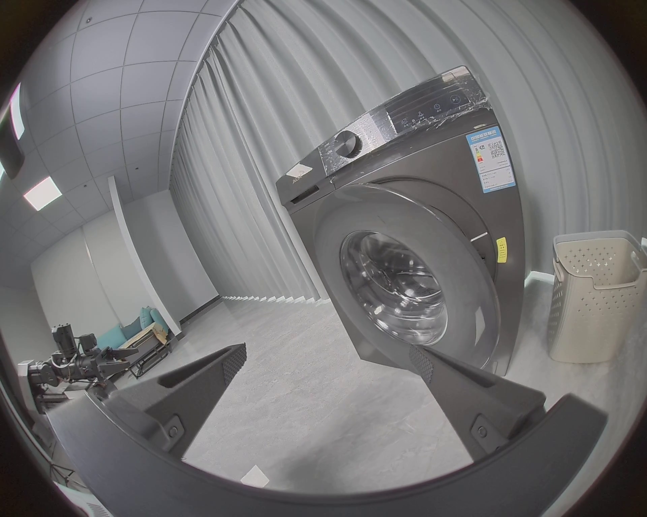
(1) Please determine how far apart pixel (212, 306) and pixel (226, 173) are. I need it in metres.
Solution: 3.04 metres
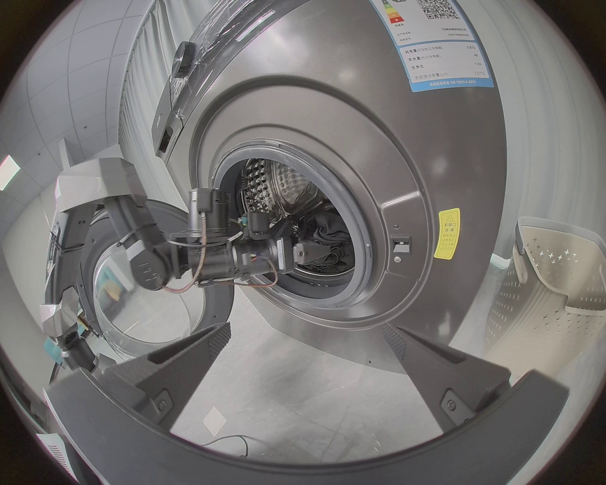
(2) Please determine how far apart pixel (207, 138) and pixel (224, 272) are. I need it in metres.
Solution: 0.21 metres
